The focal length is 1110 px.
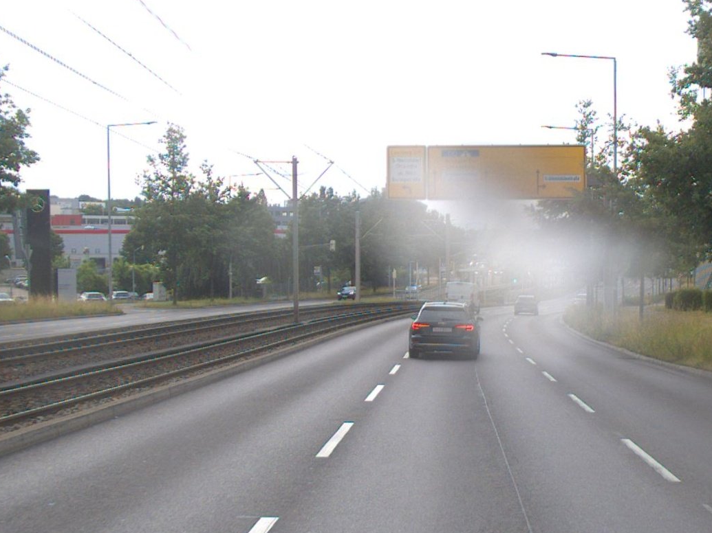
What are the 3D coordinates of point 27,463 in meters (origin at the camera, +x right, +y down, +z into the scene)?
(-2.95, 1.71, 10.41)

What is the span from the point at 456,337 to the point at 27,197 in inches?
1156

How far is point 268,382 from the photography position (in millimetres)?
19946

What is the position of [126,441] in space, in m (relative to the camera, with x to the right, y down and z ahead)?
(-2.37, 1.75, 11.88)

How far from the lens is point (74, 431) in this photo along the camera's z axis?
12.6m

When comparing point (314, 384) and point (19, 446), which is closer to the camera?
point (19, 446)

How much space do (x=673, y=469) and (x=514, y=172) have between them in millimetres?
46159

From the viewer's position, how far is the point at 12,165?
2001 inches

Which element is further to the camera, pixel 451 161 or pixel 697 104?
pixel 451 161

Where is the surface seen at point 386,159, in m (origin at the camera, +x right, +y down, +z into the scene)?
(1.60, -5.16, 56.14)

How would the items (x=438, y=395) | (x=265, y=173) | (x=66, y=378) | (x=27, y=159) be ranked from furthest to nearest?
1. (x=265, y=173)
2. (x=27, y=159)
3. (x=66, y=378)
4. (x=438, y=395)

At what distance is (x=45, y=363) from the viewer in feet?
80.2

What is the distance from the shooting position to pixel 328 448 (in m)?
11.4

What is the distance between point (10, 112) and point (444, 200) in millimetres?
20842

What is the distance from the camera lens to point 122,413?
1442 cm

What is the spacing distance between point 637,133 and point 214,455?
1898 centimetres

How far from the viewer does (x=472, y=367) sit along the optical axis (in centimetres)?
2507

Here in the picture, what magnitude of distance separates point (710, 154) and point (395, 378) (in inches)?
402

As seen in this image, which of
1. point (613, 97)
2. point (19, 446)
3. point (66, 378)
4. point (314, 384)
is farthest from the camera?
point (613, 97)

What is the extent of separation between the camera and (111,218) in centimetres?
7274

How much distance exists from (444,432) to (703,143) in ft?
52.8

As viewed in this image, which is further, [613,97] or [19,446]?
[613,97]

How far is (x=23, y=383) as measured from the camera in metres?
20.2
